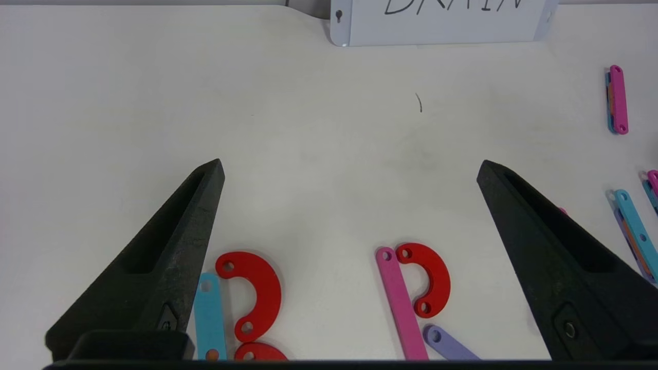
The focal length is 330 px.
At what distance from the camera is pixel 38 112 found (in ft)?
0.959

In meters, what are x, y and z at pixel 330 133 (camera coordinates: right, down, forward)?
(0.005, -0.052, 0.350)

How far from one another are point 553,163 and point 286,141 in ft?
1.080

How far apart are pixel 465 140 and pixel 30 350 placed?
1.426ft

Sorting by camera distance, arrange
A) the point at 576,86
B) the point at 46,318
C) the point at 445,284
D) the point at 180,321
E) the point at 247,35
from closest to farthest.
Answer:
1. the point at 180,321
2. the point at 46,318
3. the point at 445,284
4. the point at 247,35
5. the point at 576,86

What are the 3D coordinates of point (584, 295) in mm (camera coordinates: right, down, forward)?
(57, 25, 72)

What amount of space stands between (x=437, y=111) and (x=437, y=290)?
0.207 m

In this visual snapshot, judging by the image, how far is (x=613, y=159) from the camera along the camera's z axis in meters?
0.431

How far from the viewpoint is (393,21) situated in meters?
0.400

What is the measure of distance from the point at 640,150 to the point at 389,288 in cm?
42.6

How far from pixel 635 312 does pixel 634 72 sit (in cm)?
64.9

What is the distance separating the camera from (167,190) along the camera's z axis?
11.41 inches

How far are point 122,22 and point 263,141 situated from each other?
0.202m

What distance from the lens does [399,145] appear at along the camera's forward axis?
36.4cm

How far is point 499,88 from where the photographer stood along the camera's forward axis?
436 mm

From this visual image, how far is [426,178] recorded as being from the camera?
1.166 ft

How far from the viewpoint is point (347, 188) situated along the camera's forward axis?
12.99 inches

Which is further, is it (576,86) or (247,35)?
(576,86)

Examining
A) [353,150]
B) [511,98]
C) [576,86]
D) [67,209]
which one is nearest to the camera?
[67,209]

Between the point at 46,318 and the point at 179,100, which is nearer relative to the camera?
the point at 46,318

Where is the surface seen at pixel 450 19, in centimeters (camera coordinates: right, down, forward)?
(16.0, -21.0, 42.2)

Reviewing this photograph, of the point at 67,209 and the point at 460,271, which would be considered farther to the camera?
the point at 460,271

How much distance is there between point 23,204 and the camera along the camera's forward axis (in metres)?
0.261
